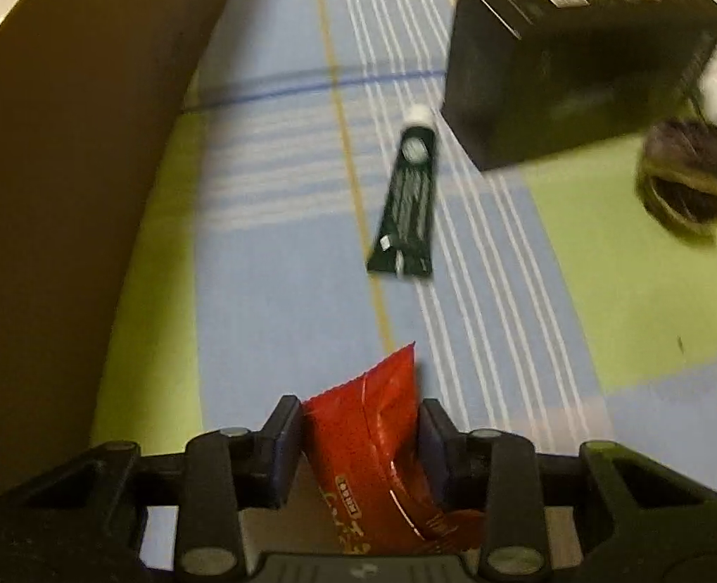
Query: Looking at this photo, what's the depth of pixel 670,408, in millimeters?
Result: 175
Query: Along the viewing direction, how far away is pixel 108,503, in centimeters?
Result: 7.1
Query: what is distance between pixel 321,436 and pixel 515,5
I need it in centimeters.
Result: 15.6
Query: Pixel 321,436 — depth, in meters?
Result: 0.134
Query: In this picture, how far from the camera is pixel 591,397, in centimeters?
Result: 17.9
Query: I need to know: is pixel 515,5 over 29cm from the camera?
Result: Nope
